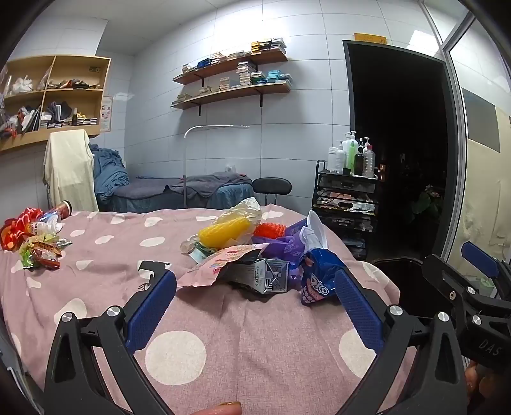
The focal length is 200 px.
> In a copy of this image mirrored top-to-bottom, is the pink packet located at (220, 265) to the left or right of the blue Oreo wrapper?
left
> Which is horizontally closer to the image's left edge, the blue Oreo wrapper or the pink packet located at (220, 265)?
the pink packet
